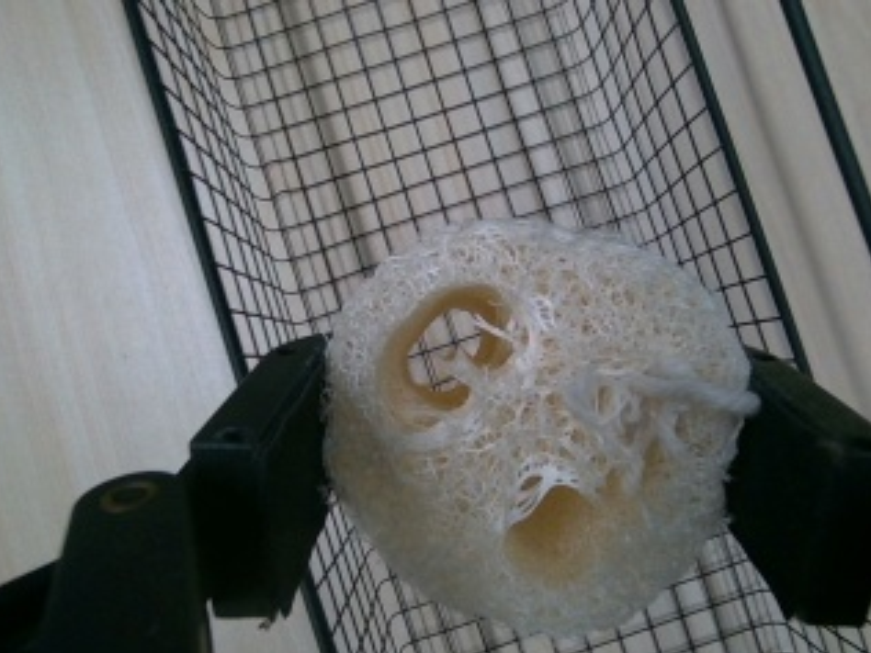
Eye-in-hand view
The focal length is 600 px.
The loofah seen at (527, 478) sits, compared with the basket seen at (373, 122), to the right in the photo.
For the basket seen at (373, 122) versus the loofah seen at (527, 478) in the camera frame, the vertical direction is up.
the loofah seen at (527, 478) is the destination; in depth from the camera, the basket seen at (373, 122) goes closer
